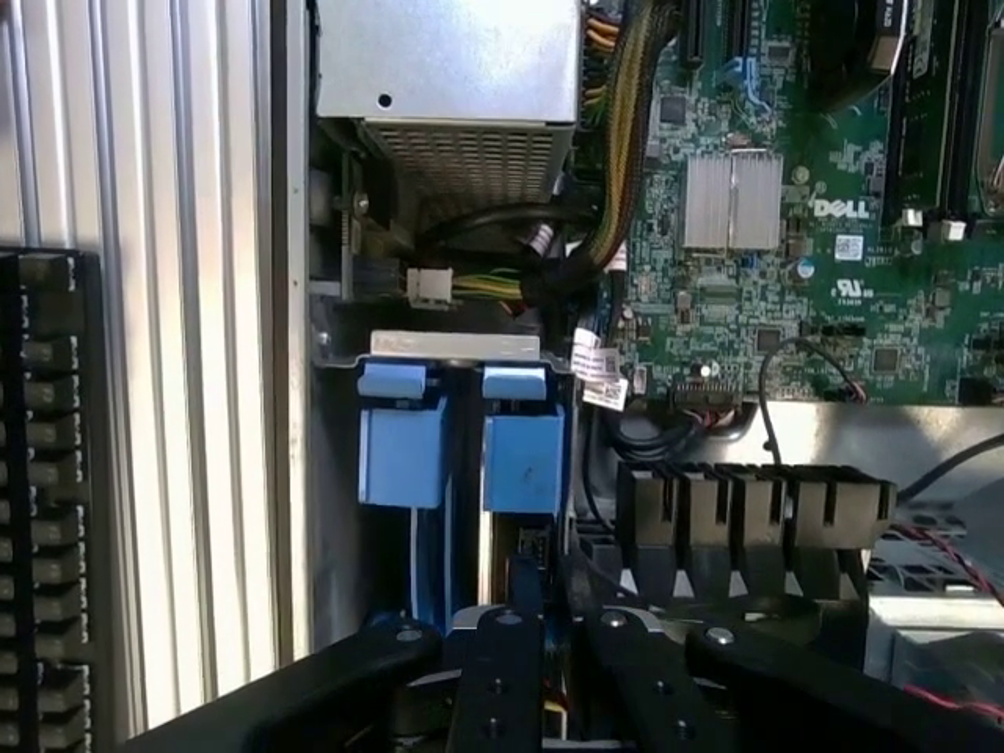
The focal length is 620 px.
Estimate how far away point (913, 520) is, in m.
0.306
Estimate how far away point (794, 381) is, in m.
0.302
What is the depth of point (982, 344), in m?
0.296
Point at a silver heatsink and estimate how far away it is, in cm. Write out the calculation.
Pixel: (733, 189)
Edges: (684, 200), (780, 200)
Apparent size = 780 - 684 = 96 px
Real size ≈ 4.4 cm
Depth = focal length × real size / apparent size = 620 × 4.4 / 96 = 28.4 cm
